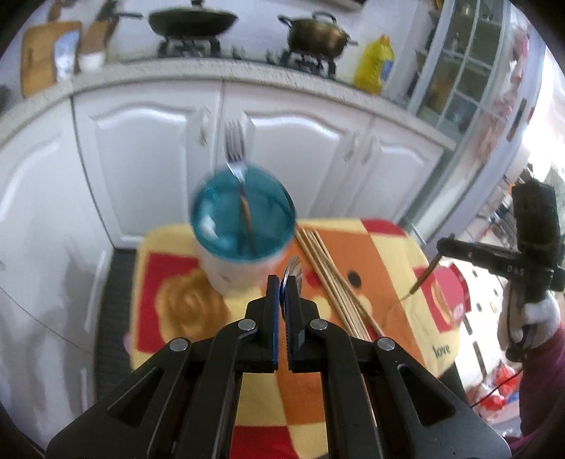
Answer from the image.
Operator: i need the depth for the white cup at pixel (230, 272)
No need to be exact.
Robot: 22 centimetres
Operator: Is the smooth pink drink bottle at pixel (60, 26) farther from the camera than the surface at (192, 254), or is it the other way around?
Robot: not in view
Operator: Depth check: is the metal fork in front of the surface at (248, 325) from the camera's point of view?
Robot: no
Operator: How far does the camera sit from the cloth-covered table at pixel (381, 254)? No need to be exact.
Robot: 43 centimetres
